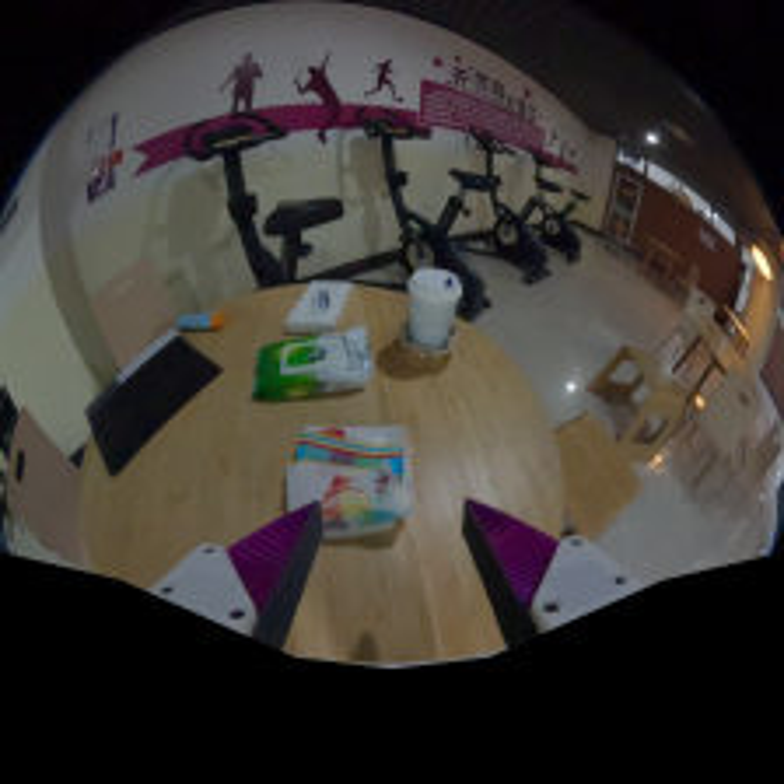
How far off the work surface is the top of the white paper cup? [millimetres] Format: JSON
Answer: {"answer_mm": 157}
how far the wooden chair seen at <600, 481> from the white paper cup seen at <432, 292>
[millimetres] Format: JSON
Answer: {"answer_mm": 805}
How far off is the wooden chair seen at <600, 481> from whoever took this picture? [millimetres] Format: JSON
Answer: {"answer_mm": 774}
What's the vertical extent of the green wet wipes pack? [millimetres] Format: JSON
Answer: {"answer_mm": 49}
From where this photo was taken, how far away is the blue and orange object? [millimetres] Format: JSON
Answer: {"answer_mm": 608}
